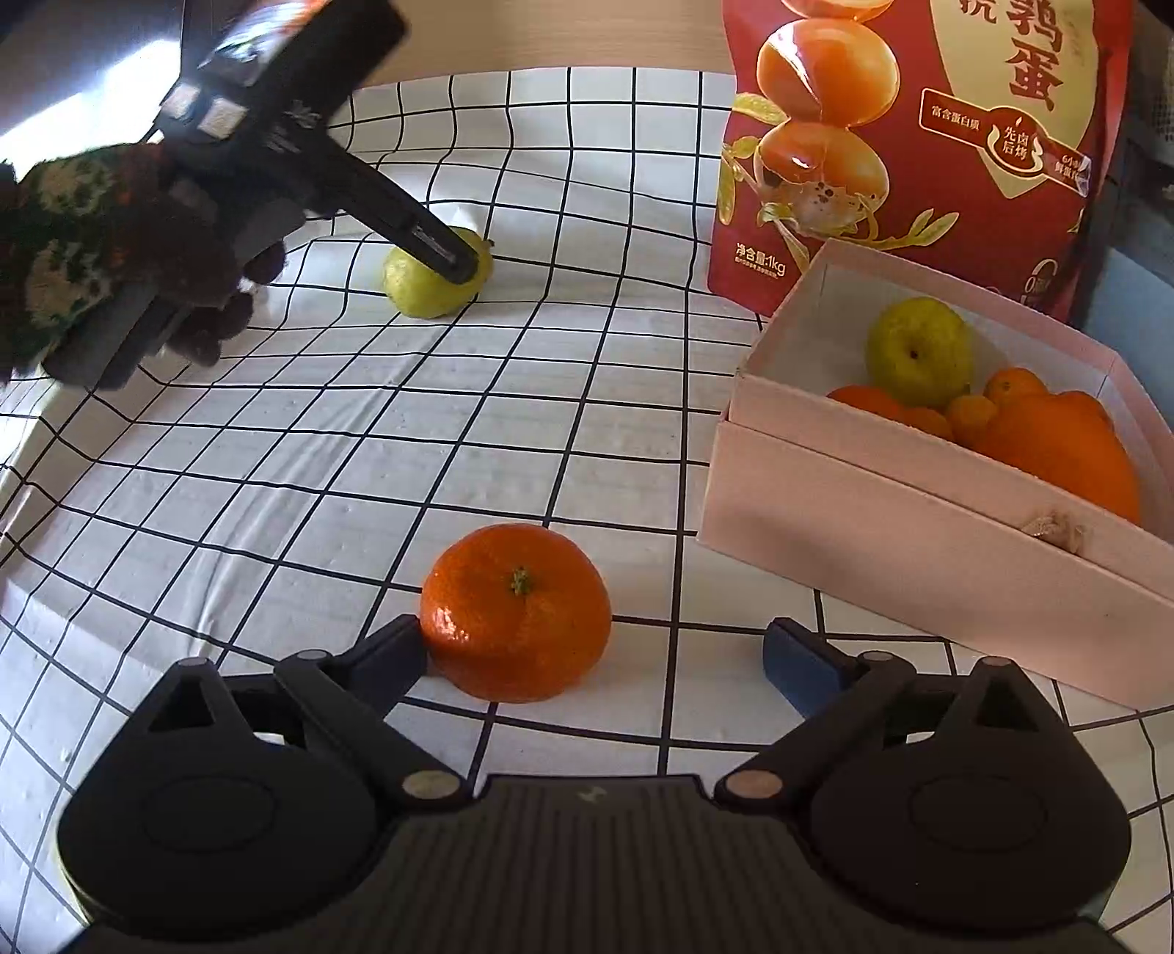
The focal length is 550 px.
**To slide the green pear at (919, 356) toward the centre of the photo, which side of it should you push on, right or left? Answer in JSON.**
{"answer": "right"}

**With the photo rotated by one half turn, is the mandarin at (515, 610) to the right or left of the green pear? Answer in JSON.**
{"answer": "right"}

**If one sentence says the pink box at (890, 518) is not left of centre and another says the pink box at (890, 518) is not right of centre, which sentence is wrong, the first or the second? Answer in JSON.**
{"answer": "the second"}

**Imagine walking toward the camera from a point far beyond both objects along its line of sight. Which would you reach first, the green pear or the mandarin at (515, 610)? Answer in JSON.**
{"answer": "the green pear"}

